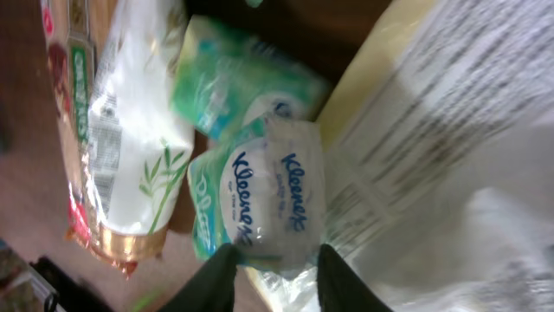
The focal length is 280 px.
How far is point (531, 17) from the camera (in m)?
0.07
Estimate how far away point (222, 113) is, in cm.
13.3
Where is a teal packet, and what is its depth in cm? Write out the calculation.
Pixel: (239, 81)
Edge pixels: (215, 139), (265, 44)
Size in the image = √((265 − 215)² + (139 − 44)²) = 107 px
Real size ≈ 5.2 cm
Distance = focal length × real size / size in the image = 280 × 5.2 / 107 = 13.6 cm
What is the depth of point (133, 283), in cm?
30.2
